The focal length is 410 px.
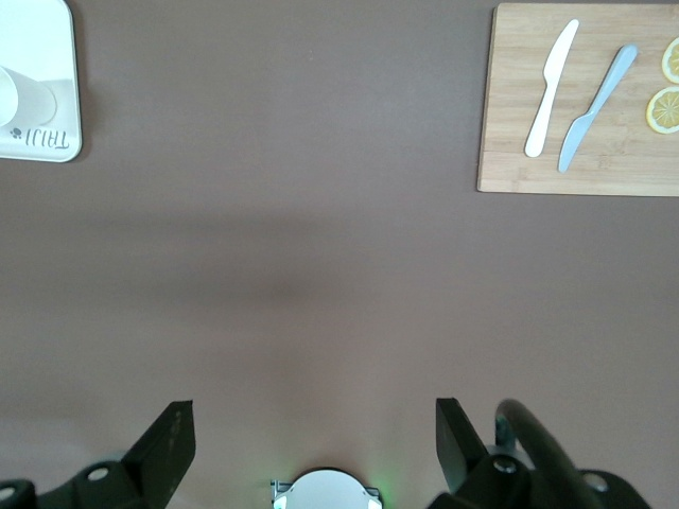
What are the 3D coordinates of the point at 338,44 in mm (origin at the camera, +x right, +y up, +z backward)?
(-4, 284, -546)

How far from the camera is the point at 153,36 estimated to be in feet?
1.80

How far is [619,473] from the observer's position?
2.272 ft

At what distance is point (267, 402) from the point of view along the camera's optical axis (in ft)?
2.22

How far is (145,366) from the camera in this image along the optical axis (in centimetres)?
66.5

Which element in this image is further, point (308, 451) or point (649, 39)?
point (308, 451)

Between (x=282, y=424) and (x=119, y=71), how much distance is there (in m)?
0.59

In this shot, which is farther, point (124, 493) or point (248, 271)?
point (248, 271)

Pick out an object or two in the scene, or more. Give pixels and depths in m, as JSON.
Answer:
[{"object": "wooden cutting board", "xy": [577, 101], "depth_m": 0.545}]

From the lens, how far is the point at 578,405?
0.66 meters

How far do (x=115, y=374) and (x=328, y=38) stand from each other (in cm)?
61.5

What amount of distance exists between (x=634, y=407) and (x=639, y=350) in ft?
0.34

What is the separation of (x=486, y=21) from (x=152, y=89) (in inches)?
18.12

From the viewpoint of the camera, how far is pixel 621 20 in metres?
0.53

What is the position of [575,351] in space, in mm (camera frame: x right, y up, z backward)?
(368, -150, -642)

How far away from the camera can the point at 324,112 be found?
56.7 centimetres

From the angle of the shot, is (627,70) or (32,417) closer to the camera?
(627,70)

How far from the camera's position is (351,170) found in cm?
58.5
